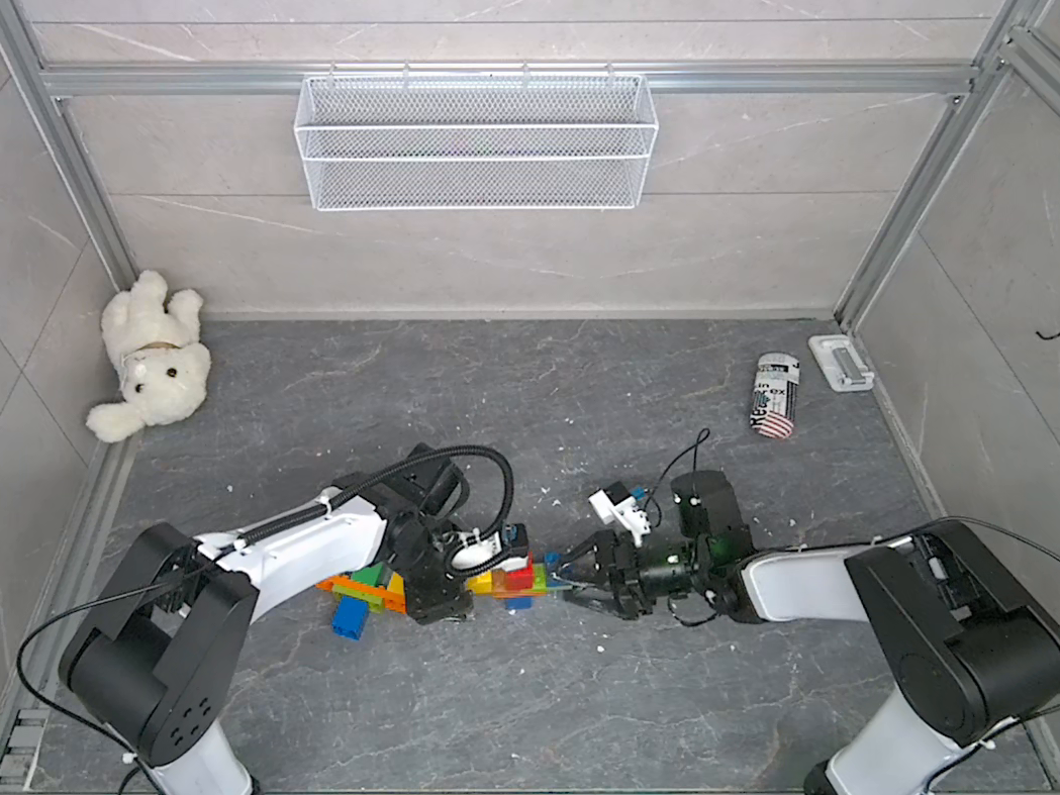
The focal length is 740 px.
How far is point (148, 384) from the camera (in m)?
1.049
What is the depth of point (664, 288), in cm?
123.3
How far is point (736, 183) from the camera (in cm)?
107.5
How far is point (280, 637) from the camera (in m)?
0.895
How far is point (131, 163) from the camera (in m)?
1.053
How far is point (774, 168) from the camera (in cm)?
105.5
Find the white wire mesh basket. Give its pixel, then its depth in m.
(585, 152), 0.955 m
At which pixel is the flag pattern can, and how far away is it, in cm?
(776, 372), 111.2 cm
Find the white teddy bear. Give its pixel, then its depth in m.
(153, 339), 1.093 m
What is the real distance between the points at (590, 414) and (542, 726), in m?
0.453
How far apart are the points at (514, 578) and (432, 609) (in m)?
0.106
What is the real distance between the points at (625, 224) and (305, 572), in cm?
78.9
